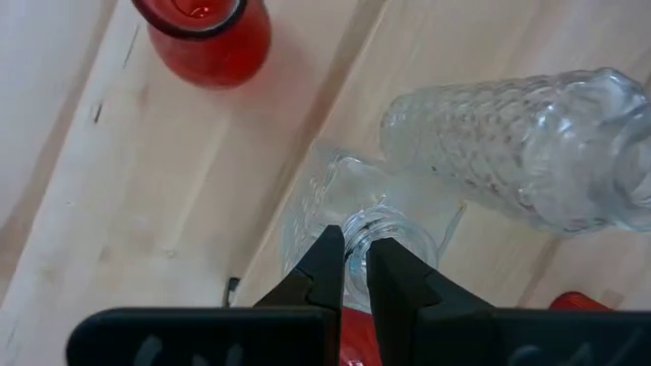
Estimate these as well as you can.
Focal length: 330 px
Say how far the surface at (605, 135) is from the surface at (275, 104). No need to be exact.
about 19 centimetres
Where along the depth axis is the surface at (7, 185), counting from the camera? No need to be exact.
about 21 centimetres
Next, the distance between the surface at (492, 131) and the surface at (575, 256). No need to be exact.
about 29 centimetres
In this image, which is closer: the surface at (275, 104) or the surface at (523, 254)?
the surface at (275, 104)
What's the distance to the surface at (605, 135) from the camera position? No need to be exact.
about 9 centimetres
